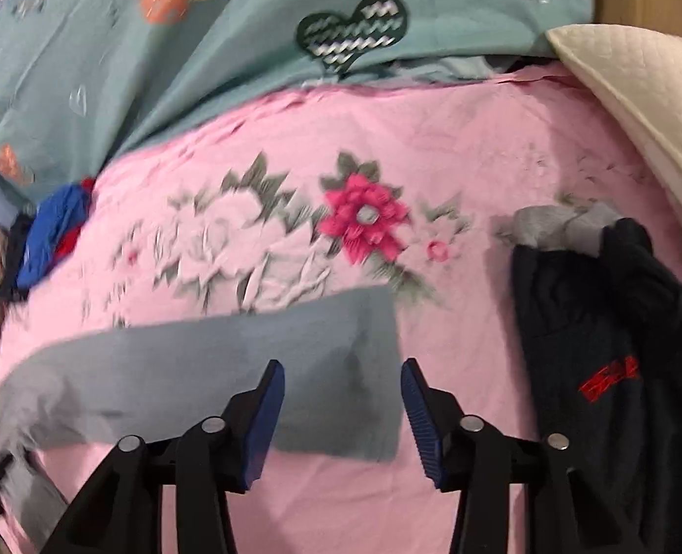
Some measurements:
the depth at the point at (354, 392), in cm? Round it. Format: JSON
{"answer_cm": 17}

Estimate the camera's range to the point at (535, 327). [cm] Round it. Format: JSON
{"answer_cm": 16}

Measure the point at (512, 61) to the point at (249, 411), straight line. [cm] Round it. Format: JSON
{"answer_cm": 43}

Depth ordering question: the point at (301, 372) in front of the point at (414, 137) relative to the camera? Format: JSON
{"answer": true}

Quick one: depth of the point at (249, 411), in cm? Round it. Format: JSON
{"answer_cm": 8}

Guess how far the point at (415, 128) is from the lens. [cm] Round it. Format: JSON
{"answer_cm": 26}

